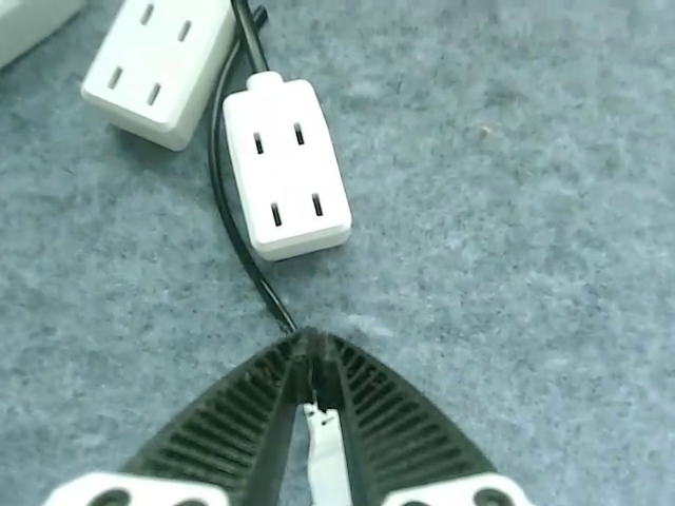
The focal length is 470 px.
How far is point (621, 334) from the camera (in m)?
0.15
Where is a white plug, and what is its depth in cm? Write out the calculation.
Pixel: (282, 153)
Endpoints: (263, 72), (306, 252)
Size in the image = sqrt((306 - 263)**2 + (252 - 72)**2) = 185 px
Physical size ~ 5.8 cm
Distance = focal length * physical size / size in the image = 470 * 5.8 / 185 = 14.7 cm
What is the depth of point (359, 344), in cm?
14.8
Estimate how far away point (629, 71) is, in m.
0.16
